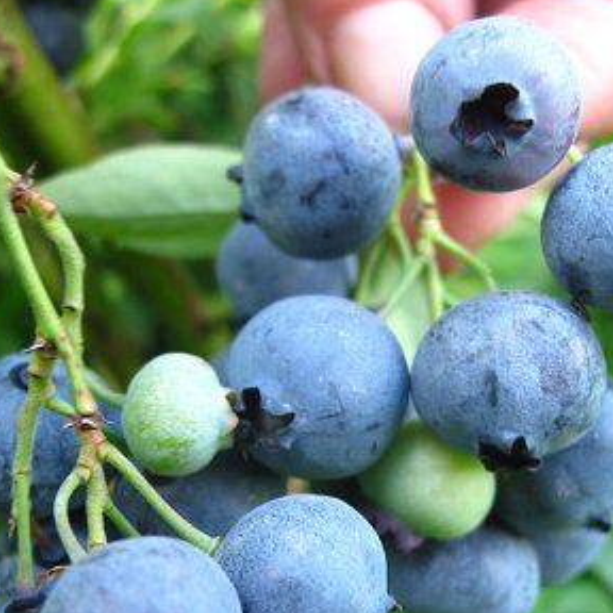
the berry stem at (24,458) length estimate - 0.019 m
